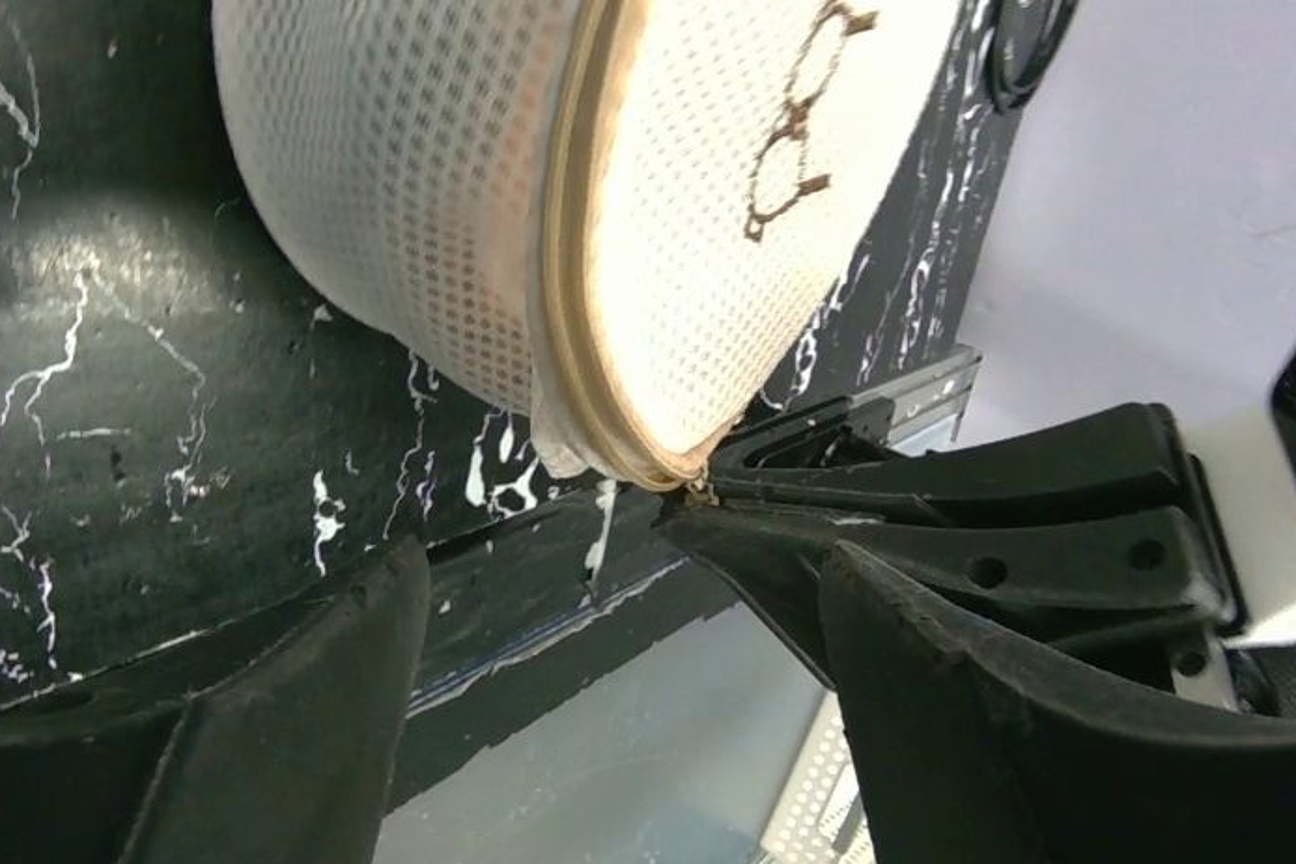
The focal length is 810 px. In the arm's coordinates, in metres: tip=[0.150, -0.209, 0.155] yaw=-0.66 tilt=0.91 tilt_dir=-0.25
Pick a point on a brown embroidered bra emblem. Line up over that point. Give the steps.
Brown embroidered bra emblem: pixel (788, 131)
Going straight down, the gripper lands at: (243, 346)
Gap right in the picture ≈ 0.076 m
Gap up in the picture ≈ 0.062 m
Picture right, in the arm's axes = (cos(yaw), sin(yaw)) = (cos(-0.66), sin(-0.66)) = (0.790, -0.613)
Picture up, in the arm's axes = (-sin(yaw), cos(yaw)) = (0.613, 0.790)
Move = gap right × picture right + gap up × picture up = 0.076 × (0.790, -0.613) + 0.062 × (0.613, 0.790) = (0.098, 0.002) m
Goal = tip + move = (0.150, -0.209) + (0.098, 0.002) = (0.248, -0.207) m
Distance to move = √(0.098² + 0.002²) = 0.098 m
Lined up before moving (within 0.02 m)? 0.098 ≥ 0.02, so no
